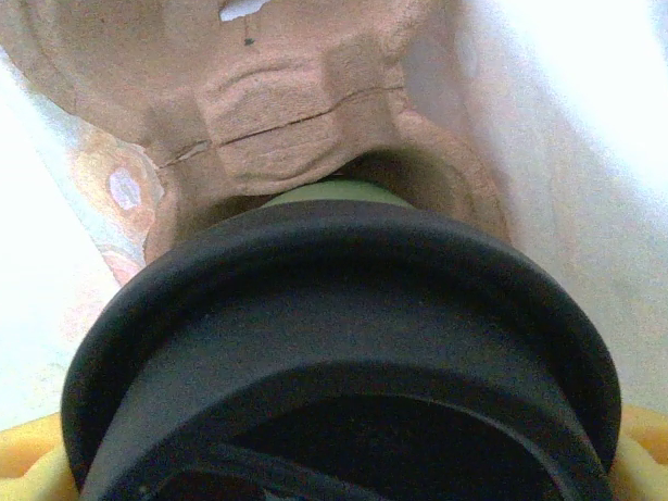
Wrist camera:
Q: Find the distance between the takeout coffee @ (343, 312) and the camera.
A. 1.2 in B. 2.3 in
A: B
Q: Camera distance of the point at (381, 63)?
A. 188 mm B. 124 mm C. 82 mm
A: B
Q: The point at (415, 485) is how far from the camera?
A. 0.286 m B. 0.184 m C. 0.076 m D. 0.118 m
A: C
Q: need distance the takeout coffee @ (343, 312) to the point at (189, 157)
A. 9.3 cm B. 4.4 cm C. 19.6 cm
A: A
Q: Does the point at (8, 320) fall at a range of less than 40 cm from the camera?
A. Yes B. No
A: A
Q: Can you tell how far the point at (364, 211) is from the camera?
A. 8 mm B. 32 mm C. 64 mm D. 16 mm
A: C
